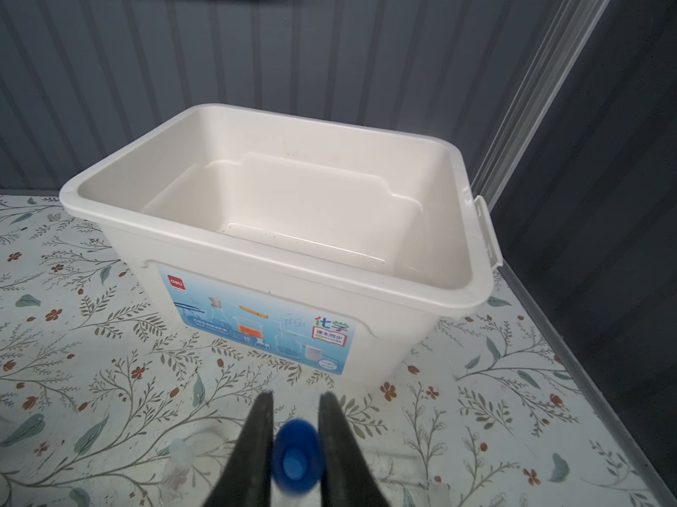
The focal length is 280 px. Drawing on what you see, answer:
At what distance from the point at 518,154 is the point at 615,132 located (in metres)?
0.144

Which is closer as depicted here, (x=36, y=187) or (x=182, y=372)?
(x=182, y=372)

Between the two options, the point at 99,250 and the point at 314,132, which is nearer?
the point at 314,132

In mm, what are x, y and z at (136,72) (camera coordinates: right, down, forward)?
(-306, -257, 385)

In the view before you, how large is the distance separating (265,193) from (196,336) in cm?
20.6

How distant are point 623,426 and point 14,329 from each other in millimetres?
710

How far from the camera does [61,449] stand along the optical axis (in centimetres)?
22.1

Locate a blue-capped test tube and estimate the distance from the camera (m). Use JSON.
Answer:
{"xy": [295, 456], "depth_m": 0.071}

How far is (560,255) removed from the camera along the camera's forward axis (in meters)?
0.461

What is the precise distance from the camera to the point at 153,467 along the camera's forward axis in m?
0.227

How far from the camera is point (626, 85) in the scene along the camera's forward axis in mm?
381

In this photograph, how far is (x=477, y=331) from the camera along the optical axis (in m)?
0.383

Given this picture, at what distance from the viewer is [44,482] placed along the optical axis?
0.205 meters

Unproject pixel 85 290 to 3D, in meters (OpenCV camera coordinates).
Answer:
(-0.328, 0.046, 0.327)

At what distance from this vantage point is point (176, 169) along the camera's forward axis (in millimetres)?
315

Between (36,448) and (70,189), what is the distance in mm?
217

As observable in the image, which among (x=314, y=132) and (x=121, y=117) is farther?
(x=121, y=117)

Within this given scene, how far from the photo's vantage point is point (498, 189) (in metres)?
0.576
